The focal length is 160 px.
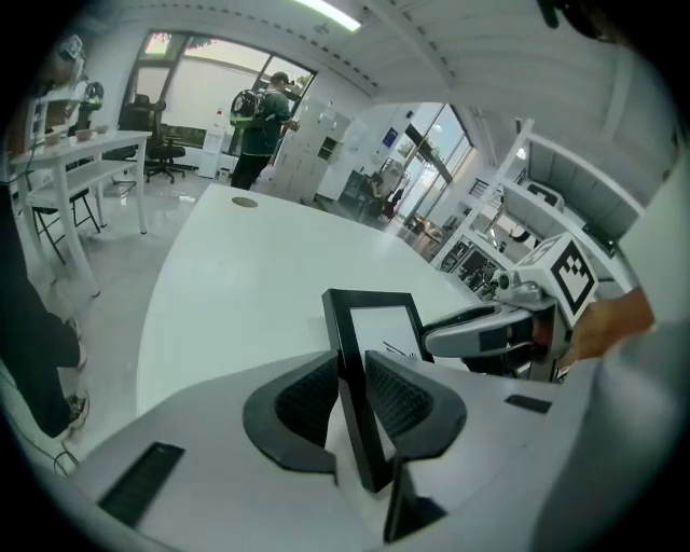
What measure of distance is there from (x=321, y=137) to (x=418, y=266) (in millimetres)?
3217

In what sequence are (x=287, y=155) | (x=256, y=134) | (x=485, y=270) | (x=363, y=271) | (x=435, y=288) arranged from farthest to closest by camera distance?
(x=485, y=270) > (x=287, y=155) > (x=256, y=134) > (x=435, y=288) > (x=363, y=271)

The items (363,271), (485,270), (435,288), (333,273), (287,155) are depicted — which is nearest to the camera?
(333,273)

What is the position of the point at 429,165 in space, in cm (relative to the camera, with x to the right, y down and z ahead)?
(268.6, -365.2, 457.0)

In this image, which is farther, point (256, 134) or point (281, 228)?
point (256, 134)

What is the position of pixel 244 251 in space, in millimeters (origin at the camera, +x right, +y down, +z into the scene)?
(-143, -30, 198)

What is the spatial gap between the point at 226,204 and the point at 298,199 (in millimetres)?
3321

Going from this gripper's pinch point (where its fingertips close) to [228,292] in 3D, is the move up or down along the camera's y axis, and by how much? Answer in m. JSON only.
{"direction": "up", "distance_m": 0.034}

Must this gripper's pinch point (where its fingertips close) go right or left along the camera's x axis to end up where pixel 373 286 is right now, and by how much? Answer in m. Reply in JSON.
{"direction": "right", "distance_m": 0.038}

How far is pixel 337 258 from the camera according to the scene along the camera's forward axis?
322mm

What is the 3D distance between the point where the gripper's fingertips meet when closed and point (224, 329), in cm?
11.8

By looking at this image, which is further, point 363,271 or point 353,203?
point 353,203

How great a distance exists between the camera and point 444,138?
4.014 m

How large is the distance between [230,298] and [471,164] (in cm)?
832.4

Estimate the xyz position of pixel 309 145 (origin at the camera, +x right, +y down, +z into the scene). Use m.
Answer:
(-0.727, -2.363, 2.485)

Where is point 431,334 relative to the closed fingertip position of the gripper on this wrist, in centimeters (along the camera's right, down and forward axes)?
(6.8, 0.3, 2.6)

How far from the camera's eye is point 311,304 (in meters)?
0.196

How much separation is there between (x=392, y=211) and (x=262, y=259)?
5.185 metres

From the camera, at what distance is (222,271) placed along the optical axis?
157 millimetres

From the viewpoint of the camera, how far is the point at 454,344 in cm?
12.0

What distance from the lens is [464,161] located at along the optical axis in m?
4.813

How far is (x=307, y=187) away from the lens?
3.052m

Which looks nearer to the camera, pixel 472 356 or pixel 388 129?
pixel 472 356

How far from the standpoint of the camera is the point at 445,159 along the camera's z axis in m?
4.612

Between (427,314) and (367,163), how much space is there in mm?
4284

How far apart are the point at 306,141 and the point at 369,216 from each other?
2254mm

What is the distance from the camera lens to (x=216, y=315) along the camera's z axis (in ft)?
0.400
